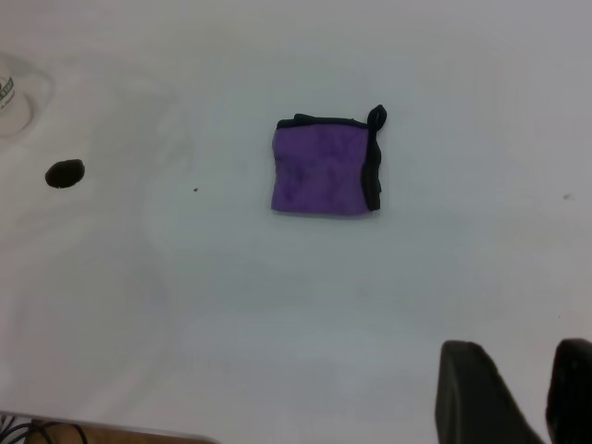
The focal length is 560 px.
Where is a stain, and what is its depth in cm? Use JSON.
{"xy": [65, 173], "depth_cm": 62.3}
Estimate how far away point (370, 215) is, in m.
0.559
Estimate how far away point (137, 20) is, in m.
0.749
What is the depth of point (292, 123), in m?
0.611
